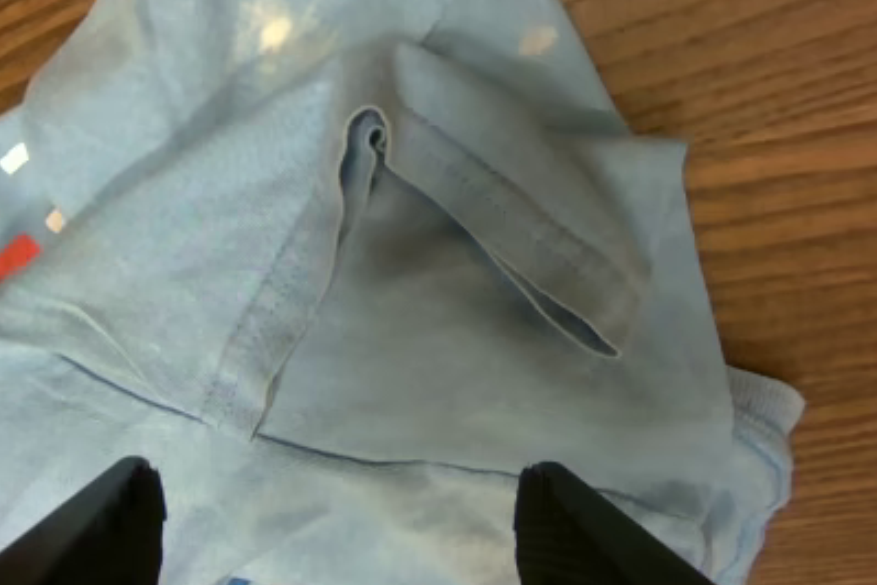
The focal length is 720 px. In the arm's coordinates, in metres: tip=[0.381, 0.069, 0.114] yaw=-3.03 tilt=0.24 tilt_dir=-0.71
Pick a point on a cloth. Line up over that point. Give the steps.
Cloth: at (295, 265)
Spot straight below the gripper: (401, 270)
Error right in the picture ≈ -0.028 m
Error up in the picture ≈ 0.002 m
Picture right, in the arm's axes = (cos(yaw), sin(yaw)) = (cos(-3.03), sin(-3.03)) = (-0.994, -0.111)
Picture up, in the arm's axes = (-sin(yaw), cos(yaw)) = (0.111, -0.994)
Move = error right × picture right + error up × picture up = -0.028 × (-0.994, -0.111) + 0.002 × (0.111, -0.994) = (0.028, 0.001) m
Goal = tip + move = (0.381, 0.069) + (0.028, 0.001) = (0.409, 0.070) m
Length of the move = √(0.028² + 0.001²) = 0.028 m
Lined up to begin with (within 0.02 m)? 0.028 ≥ 0.02, so no
